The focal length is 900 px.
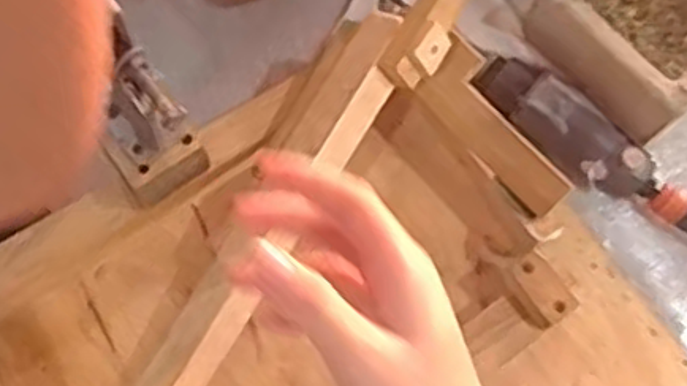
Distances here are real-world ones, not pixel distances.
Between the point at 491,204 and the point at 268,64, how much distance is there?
26.4 cm

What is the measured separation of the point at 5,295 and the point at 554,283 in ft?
1.48

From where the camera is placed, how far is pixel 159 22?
866 mm

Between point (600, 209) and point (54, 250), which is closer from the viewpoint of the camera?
point (54, 250)

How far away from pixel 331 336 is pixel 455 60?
42.1cm

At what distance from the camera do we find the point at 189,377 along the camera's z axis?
2.272 feet

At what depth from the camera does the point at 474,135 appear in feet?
2.55

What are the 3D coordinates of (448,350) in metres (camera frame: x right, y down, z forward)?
(0.045, 0.068, 0.389)

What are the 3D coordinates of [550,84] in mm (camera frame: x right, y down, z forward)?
(177, -92, 821)

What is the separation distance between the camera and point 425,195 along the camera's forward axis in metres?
0.82

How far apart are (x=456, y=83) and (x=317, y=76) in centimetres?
11.5

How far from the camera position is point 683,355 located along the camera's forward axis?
0.79m

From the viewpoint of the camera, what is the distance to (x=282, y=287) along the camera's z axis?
38.7 cm

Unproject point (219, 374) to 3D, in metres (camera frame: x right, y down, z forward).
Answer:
(-0.105, 0.153, 0.742)

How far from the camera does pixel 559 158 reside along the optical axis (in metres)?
0.84

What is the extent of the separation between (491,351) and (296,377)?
161 mm

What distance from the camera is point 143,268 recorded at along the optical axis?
0.78 metres

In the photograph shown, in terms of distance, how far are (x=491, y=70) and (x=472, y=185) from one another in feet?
0.36

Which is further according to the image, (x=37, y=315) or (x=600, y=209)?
(x=600, y=209)

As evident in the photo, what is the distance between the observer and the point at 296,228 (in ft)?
1.46
